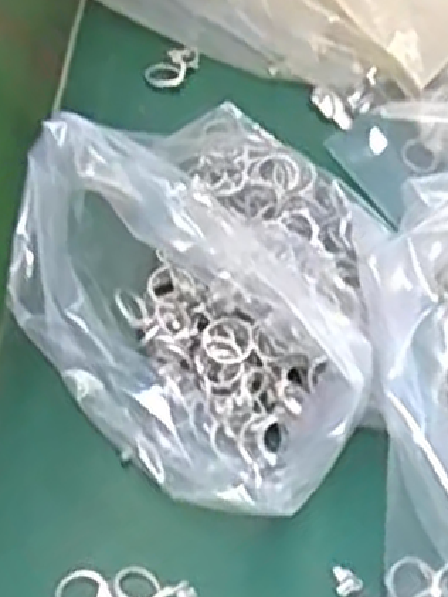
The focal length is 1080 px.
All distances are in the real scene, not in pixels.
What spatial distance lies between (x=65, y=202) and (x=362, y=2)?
0.215m

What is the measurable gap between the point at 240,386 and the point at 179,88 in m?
0.186

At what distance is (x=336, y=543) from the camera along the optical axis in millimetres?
439

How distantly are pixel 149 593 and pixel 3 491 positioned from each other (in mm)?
68

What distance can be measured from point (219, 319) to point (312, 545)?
0.099 meters

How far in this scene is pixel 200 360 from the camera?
0.460m

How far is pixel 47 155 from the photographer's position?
428mm

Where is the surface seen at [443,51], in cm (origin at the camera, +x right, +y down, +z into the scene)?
(11.8, -13.2, 56.9)

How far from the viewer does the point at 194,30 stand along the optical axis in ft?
1.867

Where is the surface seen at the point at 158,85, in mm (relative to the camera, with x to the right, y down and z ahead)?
(-35, -112, 562)

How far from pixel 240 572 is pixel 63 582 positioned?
6.9 centimetres

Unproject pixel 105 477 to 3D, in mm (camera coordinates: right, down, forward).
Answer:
(-47, 70, 438)

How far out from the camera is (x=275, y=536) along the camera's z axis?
1.438 ft

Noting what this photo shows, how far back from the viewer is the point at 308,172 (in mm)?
516

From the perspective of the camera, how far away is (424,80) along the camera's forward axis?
566 millimetres

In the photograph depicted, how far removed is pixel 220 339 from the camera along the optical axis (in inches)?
18.08

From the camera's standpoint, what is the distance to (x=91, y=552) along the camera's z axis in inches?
16.48
